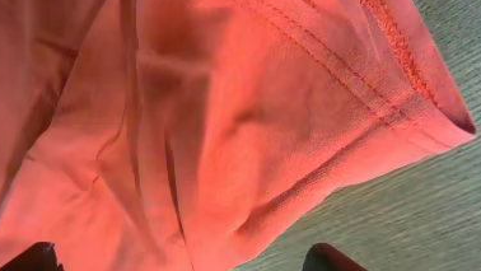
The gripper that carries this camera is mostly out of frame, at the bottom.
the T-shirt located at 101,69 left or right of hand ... left
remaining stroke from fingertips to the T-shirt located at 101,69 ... 12 centimetres
